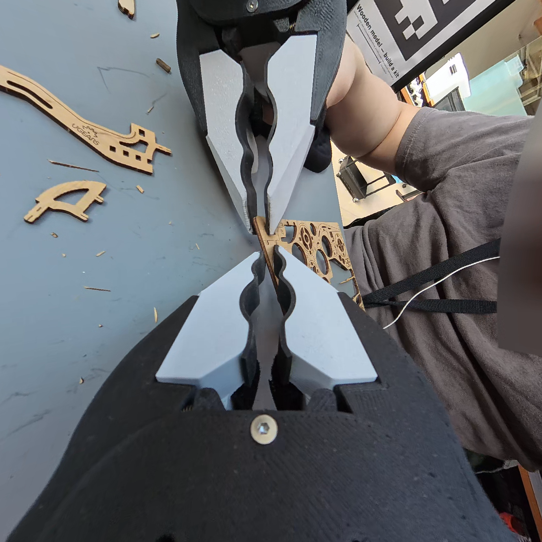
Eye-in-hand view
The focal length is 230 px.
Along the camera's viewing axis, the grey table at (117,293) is 4.3 inches out.
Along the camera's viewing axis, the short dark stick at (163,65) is 6.2 inches out.
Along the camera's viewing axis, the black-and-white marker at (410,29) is 20.7 inches out.
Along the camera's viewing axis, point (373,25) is 21.2 inches out.
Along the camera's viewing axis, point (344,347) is 2.9 inches out.
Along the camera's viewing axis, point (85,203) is 4.2 inches out.
